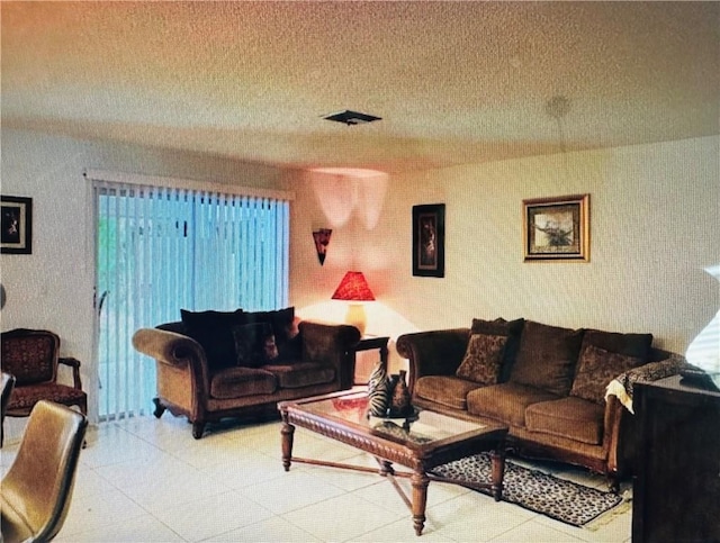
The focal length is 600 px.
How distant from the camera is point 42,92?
10.1ft

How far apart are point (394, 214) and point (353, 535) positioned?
3490 mm

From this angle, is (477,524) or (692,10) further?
(477,524)

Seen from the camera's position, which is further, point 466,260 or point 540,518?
point 466,260

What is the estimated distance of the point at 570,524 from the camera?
2881 millimetres

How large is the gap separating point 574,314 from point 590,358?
640 millimetres

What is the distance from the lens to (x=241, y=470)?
358 cm

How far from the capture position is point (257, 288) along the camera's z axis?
542 centimetres

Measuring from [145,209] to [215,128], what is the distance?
3.85 feet

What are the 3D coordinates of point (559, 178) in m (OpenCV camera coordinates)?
(1.50, -0.70, 4.52)

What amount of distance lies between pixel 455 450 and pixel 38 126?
3.30 metres

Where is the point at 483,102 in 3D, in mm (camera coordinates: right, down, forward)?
(649, -888, 3172)

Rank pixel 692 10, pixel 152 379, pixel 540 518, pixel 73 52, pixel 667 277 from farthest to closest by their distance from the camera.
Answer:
pixel 152 379 > pixel 667 277 > pixel 540 518 > pixel 73 52 > pixel 692 10

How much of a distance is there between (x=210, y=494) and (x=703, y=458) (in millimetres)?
2342

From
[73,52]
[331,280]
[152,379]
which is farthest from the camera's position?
[331,280]

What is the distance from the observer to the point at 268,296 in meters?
5.52

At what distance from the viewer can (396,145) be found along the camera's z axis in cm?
435

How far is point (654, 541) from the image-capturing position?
2.20 meters

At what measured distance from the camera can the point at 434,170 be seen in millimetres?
5367

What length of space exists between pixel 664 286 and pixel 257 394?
2926 millimetres

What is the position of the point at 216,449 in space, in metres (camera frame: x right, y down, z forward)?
(-0.95, 1.17, 3.98)

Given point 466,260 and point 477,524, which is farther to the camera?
point 466,260

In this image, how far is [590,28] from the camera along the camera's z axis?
2.19 meters
